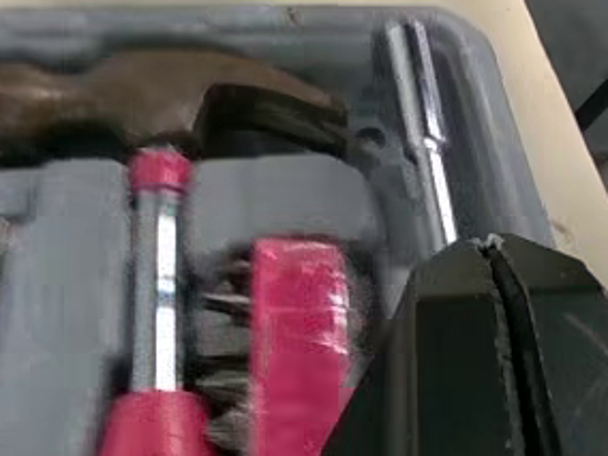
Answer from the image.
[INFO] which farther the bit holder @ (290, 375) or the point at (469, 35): point at (469, 35)
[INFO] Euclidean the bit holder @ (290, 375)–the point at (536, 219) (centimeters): 5.6
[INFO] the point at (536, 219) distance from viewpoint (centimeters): 15.6
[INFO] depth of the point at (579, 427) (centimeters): 6.2
